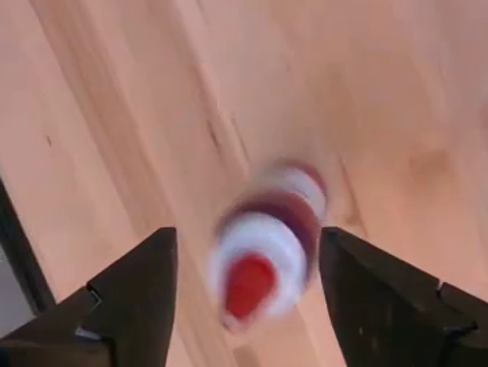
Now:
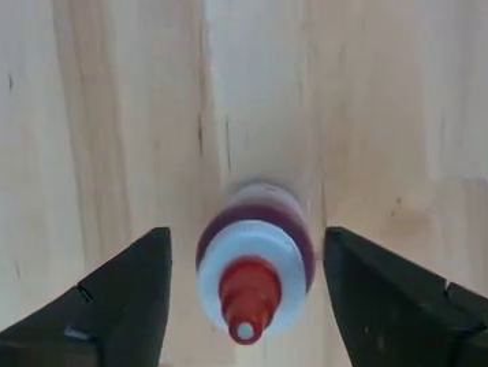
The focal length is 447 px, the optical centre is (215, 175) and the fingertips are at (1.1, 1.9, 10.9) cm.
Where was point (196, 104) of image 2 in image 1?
[201, 111]
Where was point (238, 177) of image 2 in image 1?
[258, 163]
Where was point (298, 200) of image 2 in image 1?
[313, 173]
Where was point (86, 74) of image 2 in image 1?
[104, 112]
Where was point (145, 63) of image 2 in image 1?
[148, 87]
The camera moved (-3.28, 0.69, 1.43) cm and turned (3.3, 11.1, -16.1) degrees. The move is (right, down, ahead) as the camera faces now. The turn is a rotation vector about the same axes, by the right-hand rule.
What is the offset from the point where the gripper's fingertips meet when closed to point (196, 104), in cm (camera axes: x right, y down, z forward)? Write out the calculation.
Match in image 1: (201, 111)
Lens distortion: small
Without the rotation = (201, 111) rotated by (-3.3, -11.1, 16.1) degrees = (129, 122)
Shift in x = 129 − 196 = -67 px
Pixels from centre = 129 − 215 = -86 px
Depth = (focal length × move right − pixels from centre × move ahead) / shift = (447 × (-3.28) − (-86) × 1.43) / (-67) = (-1466.16 − (-122.98)) / (-67) = -1343.18 / (-67) = 20.0 cm
Right of the camera = (x − centre x) × depth / focal length = (196 − 215) × 20.0 / 447 = -0.9 cm
Down from the camera = (y − centre y) × depth / focal length = (104 − 175) × 20.0 / 447 = -3.2 cm
Offset = (right, down, depth) − fingertips = (-0.9, -3.2, 20.0) − (1.1, 1.9, 10.9) = (-2.0, -5.1, 9.1) cm
Between the fingers? no
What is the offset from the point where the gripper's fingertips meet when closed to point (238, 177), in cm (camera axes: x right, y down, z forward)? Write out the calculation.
Match in image 1: (258, 163)
Lens distortion: small
Without the rotation = (258, 163) rotated by (-3.3, -11.1, 16.1) degrees = (170, 189)
Shift in x = 170 − 238 = -68 px
Pixels from centre = 170 − 215 = -45 px
Depth = (focal length × move right − pixels from centre × move ahead) / shift = (447 × (-3.28) − (-45) × 1.43) / (-68) = (-1466.16 − (-64.35)) / (-68) = -1401.81 / (-68) = 20.6 cm
Right of the camera = (x − centre x) × depth / focal length = (238 − 215) × 20.6 / 447 = 1.1 cm
Down from the camera = (y − centre y) × depth / focal length = (177 − 175) × 20.6 / 447 = 0.1 cm
Offset = (right, down, depth) − fingertips = (1.1, 0.1, 20.6) − (1.1, 1.9, 10.9) = (0.0, -1.8, 9.7) cm
Between the fingers? no
